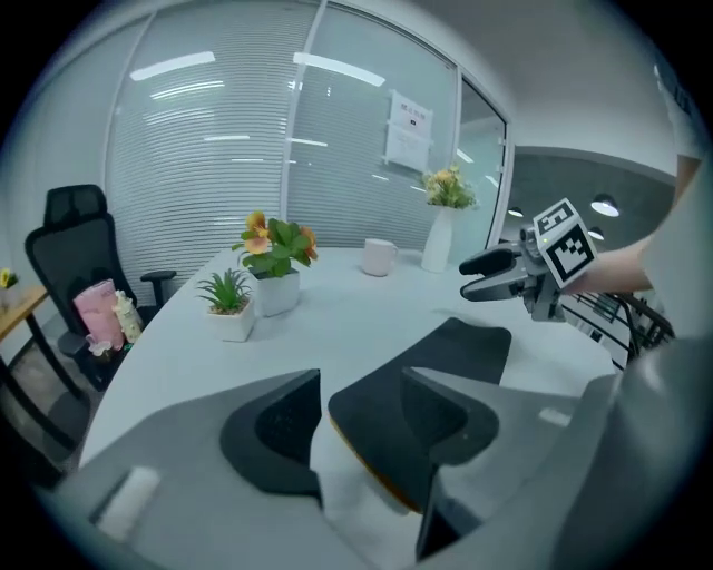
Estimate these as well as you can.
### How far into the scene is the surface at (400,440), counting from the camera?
109 millimetres

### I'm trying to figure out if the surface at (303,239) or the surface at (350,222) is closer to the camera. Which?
the surface at (303,239)

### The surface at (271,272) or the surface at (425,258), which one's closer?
the surface at (271,272)

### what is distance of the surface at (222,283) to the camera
170 millimetres

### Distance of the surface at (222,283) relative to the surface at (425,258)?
600 millimetres

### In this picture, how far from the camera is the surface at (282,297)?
243 millimetres

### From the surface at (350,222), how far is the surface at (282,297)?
778 millimetres

